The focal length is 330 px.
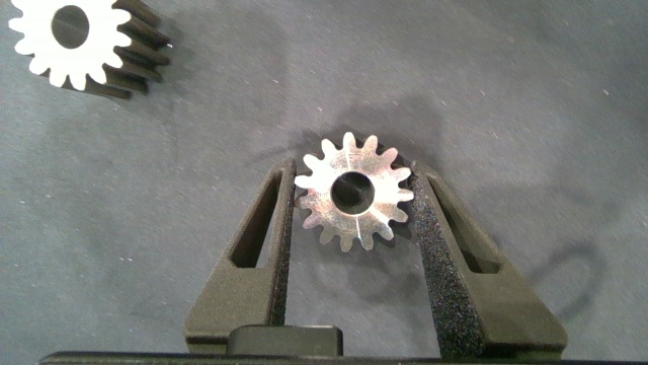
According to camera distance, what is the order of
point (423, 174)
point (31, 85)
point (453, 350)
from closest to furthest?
1. point (453, 350)
2. point (423, 174)
3. point (31, 85)

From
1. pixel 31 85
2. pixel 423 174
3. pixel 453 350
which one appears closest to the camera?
pixel 453 350

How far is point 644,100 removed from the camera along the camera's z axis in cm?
13.1

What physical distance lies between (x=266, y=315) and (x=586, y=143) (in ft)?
0.474

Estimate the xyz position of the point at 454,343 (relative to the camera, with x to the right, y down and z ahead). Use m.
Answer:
(0.032, 0.040, 0.081)

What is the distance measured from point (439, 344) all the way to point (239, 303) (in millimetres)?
58

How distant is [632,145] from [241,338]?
0.166 meters

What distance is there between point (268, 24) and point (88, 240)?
0.122m

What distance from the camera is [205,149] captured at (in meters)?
0.138

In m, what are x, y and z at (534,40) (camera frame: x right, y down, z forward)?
(0.084, -0.056, 0.129)

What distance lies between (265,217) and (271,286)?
0.104 feet

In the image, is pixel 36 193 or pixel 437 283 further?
pixel 36 193

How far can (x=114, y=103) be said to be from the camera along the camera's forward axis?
136mm

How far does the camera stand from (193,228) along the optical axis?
0.467 ft

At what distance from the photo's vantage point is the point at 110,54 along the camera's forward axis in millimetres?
110

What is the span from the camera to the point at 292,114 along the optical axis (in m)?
0.134

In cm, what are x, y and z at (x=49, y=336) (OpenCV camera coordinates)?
(-12.7, 7.1, 15.1)

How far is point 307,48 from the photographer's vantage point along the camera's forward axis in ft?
0.430

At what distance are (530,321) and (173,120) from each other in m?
0.137

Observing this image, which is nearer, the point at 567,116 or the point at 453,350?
the point at 453,350

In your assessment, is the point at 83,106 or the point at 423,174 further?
the point at 83,106

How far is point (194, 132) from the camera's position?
0.137 m

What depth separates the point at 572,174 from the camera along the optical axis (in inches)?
5.36
